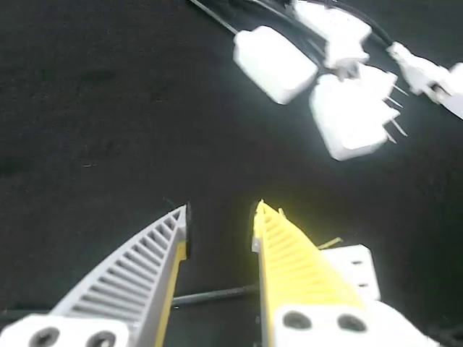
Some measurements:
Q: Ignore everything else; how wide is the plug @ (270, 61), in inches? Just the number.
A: 1.4
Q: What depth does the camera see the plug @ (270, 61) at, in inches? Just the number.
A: 8.5
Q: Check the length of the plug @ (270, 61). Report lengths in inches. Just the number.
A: 2.3
